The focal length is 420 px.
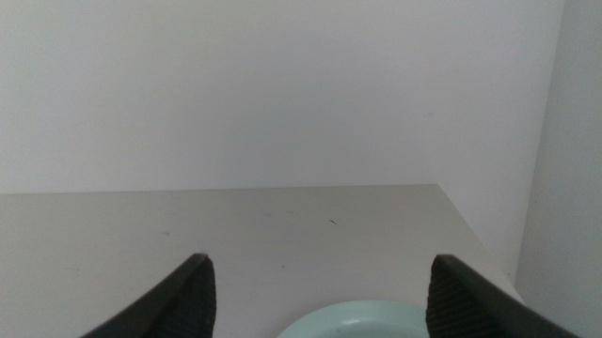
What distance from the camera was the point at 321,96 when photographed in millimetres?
622

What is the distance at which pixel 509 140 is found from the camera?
0.644 metres

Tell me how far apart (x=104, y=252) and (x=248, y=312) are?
0.679 ft

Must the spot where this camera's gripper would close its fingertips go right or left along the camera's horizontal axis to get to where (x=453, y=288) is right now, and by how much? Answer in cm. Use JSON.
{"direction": "right", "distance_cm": 3.0}

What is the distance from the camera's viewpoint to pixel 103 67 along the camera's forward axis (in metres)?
0.611

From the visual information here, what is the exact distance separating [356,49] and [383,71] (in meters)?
0.050

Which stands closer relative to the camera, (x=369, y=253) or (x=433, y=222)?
(x=369, y=253)

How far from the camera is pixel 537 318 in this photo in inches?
3.26

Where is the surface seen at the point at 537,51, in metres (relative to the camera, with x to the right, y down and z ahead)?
(0.331, -0.164, 0.598)

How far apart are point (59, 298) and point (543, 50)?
0.670 metres

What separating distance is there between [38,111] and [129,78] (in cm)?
15.6

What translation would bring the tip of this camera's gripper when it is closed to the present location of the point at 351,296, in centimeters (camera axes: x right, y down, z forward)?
(4.3, 9.5, 30.2)

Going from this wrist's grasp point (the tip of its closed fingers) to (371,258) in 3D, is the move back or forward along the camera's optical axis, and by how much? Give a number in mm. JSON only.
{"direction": "forward", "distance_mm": 362}

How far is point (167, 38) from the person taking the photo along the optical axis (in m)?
0.593

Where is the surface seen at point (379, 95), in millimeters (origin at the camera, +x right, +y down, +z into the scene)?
(114, -107, 621)

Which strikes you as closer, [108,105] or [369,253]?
[369,253]

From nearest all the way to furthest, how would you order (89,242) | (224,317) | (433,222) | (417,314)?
(417,314)
(224,317)
(89,242)
(433,222)

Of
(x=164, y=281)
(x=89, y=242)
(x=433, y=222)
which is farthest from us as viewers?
(x=433, y=222)

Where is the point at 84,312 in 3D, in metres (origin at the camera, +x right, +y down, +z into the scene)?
(-0.203, 0.135, 0.400)

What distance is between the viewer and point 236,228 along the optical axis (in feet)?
1.799

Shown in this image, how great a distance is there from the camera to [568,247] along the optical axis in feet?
1.898

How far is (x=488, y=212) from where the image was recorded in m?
0.687

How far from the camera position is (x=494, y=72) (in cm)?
60.9

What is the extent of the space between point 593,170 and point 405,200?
0.233m

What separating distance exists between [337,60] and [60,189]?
0.480 metres

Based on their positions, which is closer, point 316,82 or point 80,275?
point 80,275

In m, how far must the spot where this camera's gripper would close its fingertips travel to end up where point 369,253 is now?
0.383
